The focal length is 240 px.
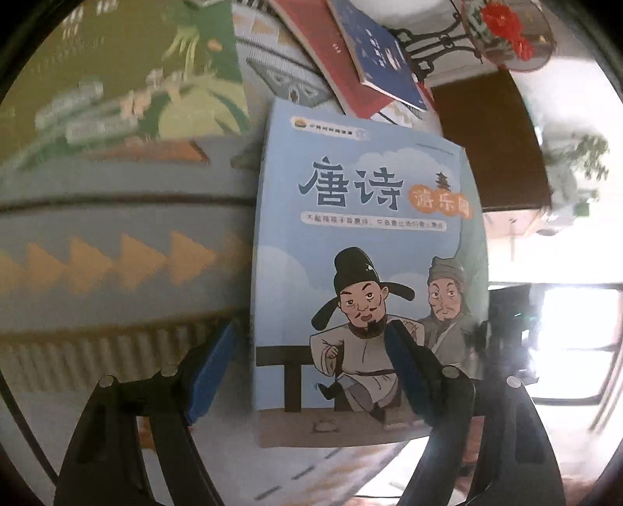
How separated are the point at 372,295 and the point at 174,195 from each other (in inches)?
4.59

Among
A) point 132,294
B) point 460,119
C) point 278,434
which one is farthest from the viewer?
point 460,119

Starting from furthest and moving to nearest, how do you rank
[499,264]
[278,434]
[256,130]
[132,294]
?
1. [499,264]
2. [256,130]
3. [278,434]
4. [132,294]

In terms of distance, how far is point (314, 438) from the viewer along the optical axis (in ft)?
0.361

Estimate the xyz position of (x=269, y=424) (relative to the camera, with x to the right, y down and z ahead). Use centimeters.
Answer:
(-2.3, 9.3, 11.1)

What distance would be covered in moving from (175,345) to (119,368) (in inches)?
1.34

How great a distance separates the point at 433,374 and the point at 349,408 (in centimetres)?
6.6

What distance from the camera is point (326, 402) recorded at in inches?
4.55

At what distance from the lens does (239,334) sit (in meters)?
0.126

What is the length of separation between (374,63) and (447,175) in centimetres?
20.0

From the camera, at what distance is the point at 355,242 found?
0.442 feet

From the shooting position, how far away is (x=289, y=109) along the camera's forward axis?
0.453 feet

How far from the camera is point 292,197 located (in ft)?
0.436

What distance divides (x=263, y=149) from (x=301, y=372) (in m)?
0.130

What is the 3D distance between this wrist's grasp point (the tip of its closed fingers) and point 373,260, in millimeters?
51

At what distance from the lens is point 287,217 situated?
0.428 ft

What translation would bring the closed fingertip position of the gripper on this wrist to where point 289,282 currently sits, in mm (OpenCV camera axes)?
(-11, -23, -5)

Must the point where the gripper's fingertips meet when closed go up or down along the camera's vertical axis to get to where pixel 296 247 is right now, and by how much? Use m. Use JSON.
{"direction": "up", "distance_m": 0.042}

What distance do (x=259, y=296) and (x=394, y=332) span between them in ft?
0.226

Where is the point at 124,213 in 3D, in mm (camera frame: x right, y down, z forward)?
(-85, -21, 84)

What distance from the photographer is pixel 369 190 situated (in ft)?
0.467

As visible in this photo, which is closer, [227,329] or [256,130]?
[227,329]

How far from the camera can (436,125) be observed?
15.55 inches

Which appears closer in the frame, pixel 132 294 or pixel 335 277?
pixel 132 294

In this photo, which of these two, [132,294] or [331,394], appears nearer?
[132,294]

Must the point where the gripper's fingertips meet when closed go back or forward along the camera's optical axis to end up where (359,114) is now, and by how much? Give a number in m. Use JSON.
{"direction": "forward", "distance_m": 0.071}

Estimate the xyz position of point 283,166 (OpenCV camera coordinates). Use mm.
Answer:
(-15, -55, 133)
